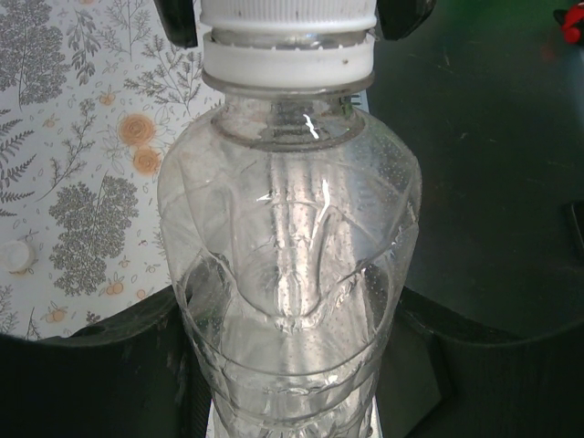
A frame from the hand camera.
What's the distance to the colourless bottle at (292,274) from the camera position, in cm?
about 7.0 centimeters
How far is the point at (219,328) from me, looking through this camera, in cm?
about 7.8 centimeters
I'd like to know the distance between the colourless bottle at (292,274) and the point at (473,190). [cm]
about 43.6 centimeters
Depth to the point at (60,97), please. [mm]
about 408 millimeters
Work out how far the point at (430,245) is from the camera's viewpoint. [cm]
about 41.4 centimeters
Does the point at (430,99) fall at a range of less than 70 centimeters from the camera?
yep
